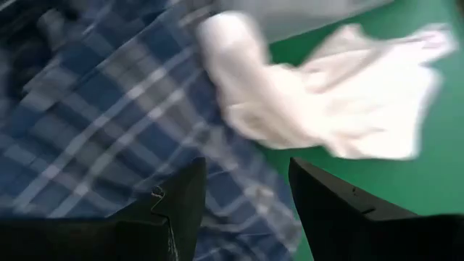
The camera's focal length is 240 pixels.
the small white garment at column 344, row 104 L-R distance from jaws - right: 3.7 inches
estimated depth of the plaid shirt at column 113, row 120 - 5.7 inches
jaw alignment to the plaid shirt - left: 3.3 inches, up: 0.4 inches
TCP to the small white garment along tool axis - 4.6 inches
